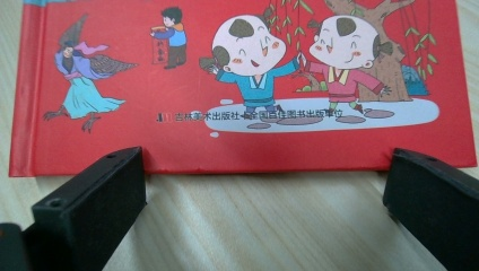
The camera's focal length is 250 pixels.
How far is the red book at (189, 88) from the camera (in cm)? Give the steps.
Actual size ~ 17.3 cm
Opposite edges: (17, 88), (466, 88)
Apparent size = 466 - 17 = 449 px
Distance from the camera = focal length * actual size / apparent size = 250 * 17.3 / 449 = 9.6 cm
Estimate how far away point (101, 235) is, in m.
0.06
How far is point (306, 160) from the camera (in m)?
0.09
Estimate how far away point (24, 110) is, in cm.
9.5
